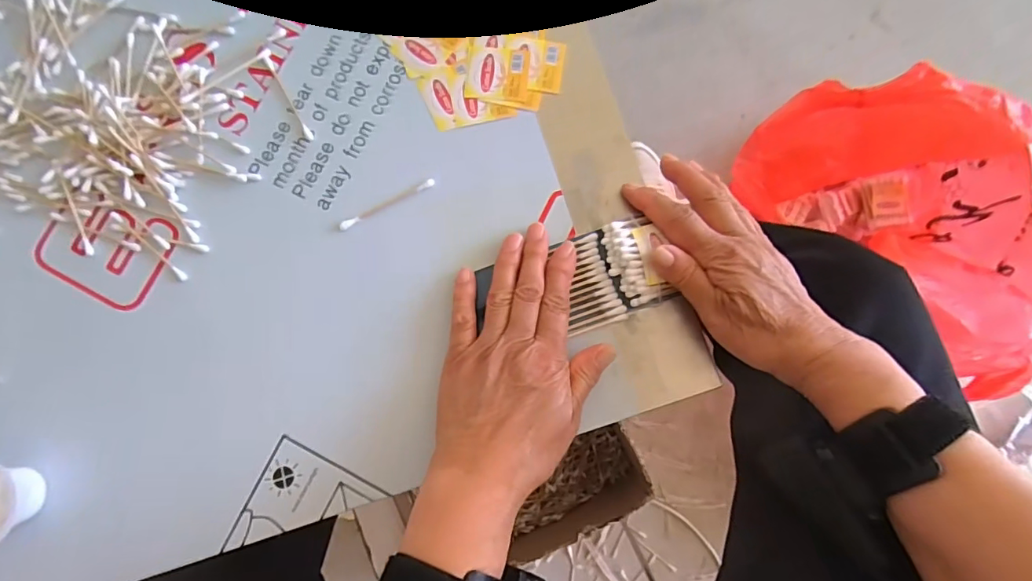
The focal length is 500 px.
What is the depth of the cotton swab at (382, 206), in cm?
35.3
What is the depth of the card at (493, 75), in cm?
36.1
